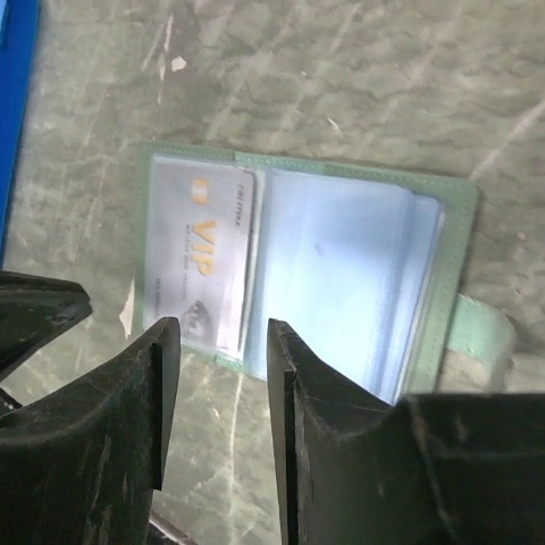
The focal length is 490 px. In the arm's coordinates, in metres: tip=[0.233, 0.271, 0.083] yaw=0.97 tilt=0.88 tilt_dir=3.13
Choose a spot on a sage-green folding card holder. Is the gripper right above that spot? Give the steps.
Sage-green folding card holder: pixel (318, 244)
Spot straight below the gripper: (317, 291)
Gap right in the picture ~ 0.001 m
Gap up in the picture ~ 0.020 m
Picture right, in the arm's axes = (cos(yaw), sin(yaw)) = (cos(0.97), sin(0.97)) = (0.565, 0.825)
Picture up, in the arm's axes = (-sin(yaw), cos(yaw)) = (-0.825, 0.565)
Move = gap right * picture right + gap up * picture up = 0.001 * (0.565, 0.825) + 0.020 * (-0.825, 0.565) = (-0.016, 0.012) m
Goal = tip + move = (0.233, 0.271) + (-0.016, 0.012) = (0.217, 0.283) m
Length of the move = sqrt((-0.016)**2 + 0.012**2) = 0.02000 m
Lined up (within 0.02 m)? 0.02000 >= 0.02, so no
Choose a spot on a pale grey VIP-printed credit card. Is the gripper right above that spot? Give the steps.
Pale grey VIP-printed credit card: pixel (201, 192)
Spot straight below the gripper: (317, 291)
Gap right in the picture ~ -0.060 m
Gap up in the picture ~ 0.040 m
Picture right, in the arm's axes = (cos(yaw), sin(yaw)) = (cos(0.97), sin(0.97)) = (0.565, 0.825)
Picture up, in the arm's axes = (-sin(yaw), cos(yaw)) = (-0.825, 0.565)
Move = gap right * picture right + gap up * picture up = -0.060 * (0.565, 0.825) + 0.040 * (-0.825, 0.565) = (-0.067, -0.027) m
Goal = tip + move = (0.233, 0.271) + (-0.067, -0.027) = (0.166, 0.244) m
Length of the move = sqrt((-0.067)**2 + (-0.027)**2) = 0.072 m
Lined up (within 0.02 m)? 0.072 >= 0.02, so no
